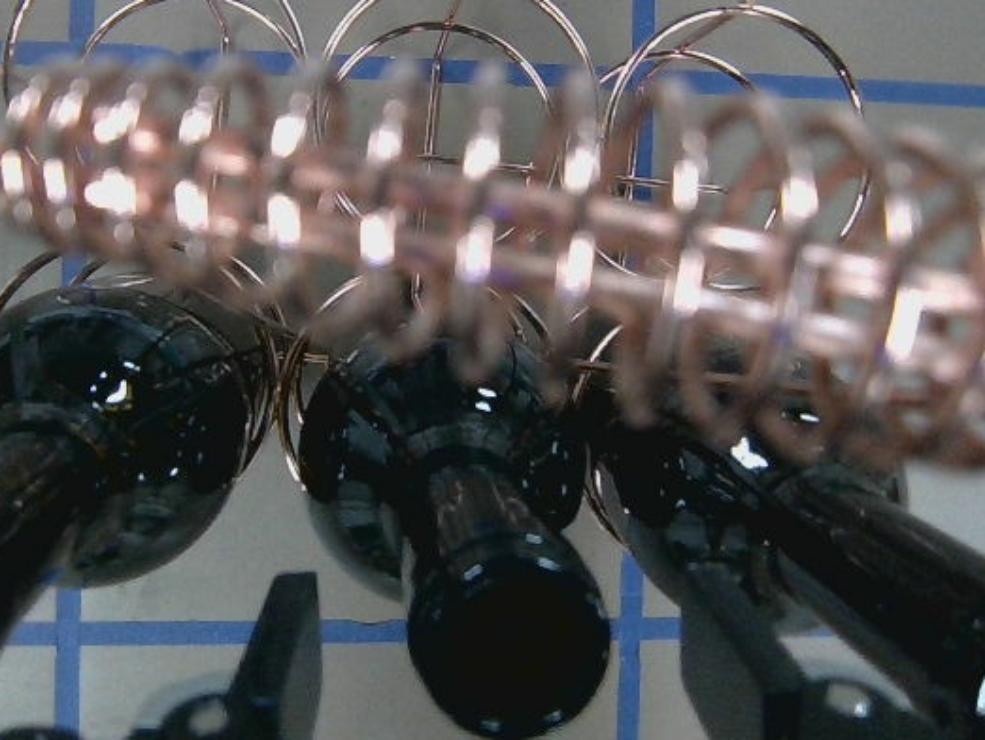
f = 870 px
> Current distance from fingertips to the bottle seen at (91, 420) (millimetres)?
91 millimetres from the fingertips.
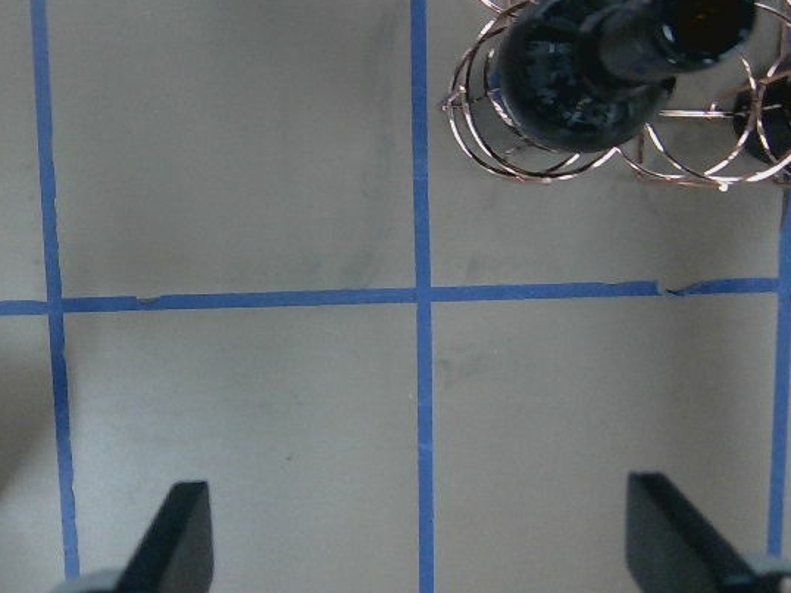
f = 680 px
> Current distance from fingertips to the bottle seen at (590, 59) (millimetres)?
167 millimetres from the fingertips.
